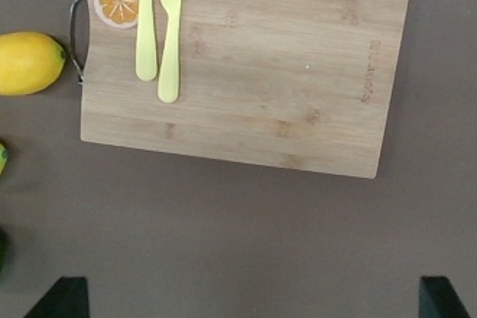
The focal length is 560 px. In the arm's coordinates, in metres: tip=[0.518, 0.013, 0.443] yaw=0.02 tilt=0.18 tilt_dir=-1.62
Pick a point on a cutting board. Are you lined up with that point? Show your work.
Cutting board: pixel (291, 28)
Going straight down, the gripper lands at: (285, 26)
Gap right in the picture ≈ 0.006 m
Gap up in the picture ≈ -0.002 m
Picture right, in the arm's axes = (cos(yaw), sin(yaw)) = (cos(0.02), sin(0.02)) = (1.000, 0.020)
Picture up, in the arm's axes = (-sin(yaw), cos(yaw)) = (-0.020, 1.000)
Move = gap right · picture right + gap up · picture up = 0.006 · (1.000, 0.020) + (-0.002) · (-0.020, 1.000) = (0.006, -0.002) m
Target = tip + move = (0.518, 0.013) + (0.006, -0.002) = (0.524, 0.011) m
Length of the move = √(0.006² + (-0.002)²) = 0.006 m
Lined up (within 0.02 m)? 0.006 < 0.02, so yes
